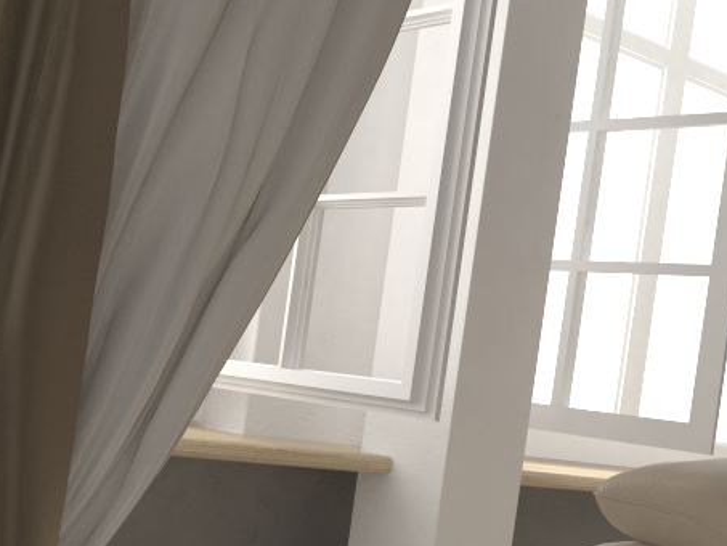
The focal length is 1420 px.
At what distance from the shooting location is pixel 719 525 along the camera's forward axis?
4.23 feet

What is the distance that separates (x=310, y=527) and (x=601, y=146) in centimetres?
92

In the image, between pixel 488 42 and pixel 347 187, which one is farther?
pixel 347 187

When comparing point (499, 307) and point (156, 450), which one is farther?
point (499, 307)

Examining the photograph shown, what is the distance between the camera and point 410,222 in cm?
251

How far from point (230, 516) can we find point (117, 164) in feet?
3.75

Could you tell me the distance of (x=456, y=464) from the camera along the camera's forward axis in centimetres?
238

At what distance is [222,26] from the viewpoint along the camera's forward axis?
1.62 metres

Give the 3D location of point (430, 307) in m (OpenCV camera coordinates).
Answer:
(0.10, 0.05, 2.05)

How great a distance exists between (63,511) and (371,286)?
1.36 m

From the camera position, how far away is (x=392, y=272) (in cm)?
252

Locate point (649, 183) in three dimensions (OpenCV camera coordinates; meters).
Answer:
(0.69, -0.21, 3.54)

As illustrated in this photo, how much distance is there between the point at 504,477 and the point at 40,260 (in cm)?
132

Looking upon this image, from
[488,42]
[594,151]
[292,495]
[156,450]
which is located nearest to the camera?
[156,450]

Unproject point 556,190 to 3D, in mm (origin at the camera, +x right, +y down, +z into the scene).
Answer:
(332, -141, 2533)

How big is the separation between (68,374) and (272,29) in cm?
48

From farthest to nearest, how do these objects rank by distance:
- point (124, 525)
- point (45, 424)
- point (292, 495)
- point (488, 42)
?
1. point (292, 495)
2. point (124, 525)
3. point (488, 42)
4. point (45, 424)

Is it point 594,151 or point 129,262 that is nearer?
point 129,262

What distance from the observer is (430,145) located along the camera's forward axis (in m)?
2.50

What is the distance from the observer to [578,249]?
9.13 feet

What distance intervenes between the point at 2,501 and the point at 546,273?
4.58 ft

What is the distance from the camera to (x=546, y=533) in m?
3.14

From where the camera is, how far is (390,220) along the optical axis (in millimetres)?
2771
